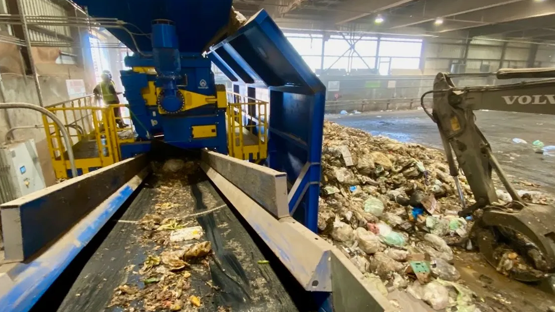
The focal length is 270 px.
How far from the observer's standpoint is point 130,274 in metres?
1.50

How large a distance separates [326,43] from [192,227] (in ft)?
50.4

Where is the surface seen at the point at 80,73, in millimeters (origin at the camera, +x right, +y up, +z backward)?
(-6258, 2629, -8630)

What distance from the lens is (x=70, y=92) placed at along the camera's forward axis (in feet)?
24.8

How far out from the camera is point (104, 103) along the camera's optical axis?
5.99 meters

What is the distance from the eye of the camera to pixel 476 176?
373cm

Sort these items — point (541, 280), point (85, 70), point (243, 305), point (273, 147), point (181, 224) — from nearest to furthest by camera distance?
point (243, 305) → point (181, 224) → point (541, 280) → point (273, 147) → point (85, 70)

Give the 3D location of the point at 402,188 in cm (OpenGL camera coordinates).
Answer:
(234, -61, -516)

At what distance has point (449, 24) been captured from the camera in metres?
14.5

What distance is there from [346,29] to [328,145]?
37.6 ft

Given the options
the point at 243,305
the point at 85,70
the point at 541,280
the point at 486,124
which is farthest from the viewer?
the point at 486,124

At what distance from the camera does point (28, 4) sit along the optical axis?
585 centimetres

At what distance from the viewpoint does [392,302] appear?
283 cm

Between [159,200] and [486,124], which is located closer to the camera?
[159,200]

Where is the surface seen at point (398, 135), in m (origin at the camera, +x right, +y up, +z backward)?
(4.53, 0.78, -10.34)

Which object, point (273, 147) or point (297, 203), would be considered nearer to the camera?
point (297, 203)

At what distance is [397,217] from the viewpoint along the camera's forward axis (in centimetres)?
428

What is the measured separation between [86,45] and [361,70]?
13.7m

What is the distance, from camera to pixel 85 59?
9.15 meters

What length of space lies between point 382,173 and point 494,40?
18.5 m

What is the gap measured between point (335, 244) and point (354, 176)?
194 cm

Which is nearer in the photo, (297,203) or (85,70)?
(297,203)

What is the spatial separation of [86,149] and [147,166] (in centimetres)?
111
